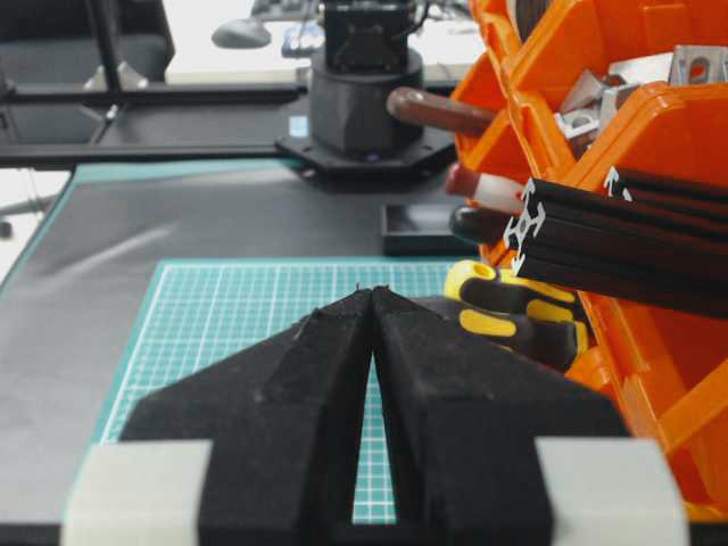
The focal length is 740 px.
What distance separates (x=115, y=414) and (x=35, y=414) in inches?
2.05

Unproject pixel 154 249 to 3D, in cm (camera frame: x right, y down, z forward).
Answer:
(-17.0, -2.8, 61.1)

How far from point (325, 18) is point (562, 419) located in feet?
2.002

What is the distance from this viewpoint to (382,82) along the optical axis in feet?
2.141

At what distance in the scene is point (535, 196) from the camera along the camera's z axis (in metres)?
0.191

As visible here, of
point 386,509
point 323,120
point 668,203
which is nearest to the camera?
point 668,203

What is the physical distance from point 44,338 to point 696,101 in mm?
467

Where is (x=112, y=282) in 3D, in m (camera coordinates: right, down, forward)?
(-0.194, -0.001, 0.579)

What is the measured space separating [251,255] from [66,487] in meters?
0.238

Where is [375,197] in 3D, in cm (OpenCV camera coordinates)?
(1.5, -7.8, 66.6)

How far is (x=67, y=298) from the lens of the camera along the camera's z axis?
565mm

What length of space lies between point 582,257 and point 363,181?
50.7cm

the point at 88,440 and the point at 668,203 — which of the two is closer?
the point at 668,203

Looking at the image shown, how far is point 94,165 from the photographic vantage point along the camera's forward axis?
0.722 meters

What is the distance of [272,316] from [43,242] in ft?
0.745

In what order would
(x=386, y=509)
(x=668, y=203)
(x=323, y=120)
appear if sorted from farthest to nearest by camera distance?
(x=323, y=120) → (x=386, y=509) → (x=668, y=203)

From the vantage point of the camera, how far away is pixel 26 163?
0.756m

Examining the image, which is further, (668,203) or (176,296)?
(176,296)

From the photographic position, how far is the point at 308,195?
2.204ft

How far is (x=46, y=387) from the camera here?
1.620 ft

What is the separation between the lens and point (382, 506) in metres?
0.420

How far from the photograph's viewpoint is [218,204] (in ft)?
2.176

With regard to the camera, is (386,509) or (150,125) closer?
(386,509)
